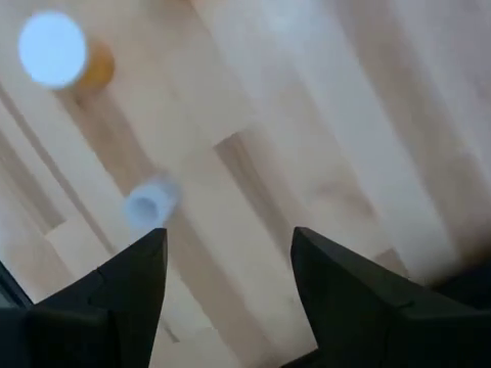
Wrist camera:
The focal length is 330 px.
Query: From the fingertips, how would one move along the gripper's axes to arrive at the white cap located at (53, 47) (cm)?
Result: Left: 10.2 cm, up: 6.5 cm and forward: 12.9 cm.
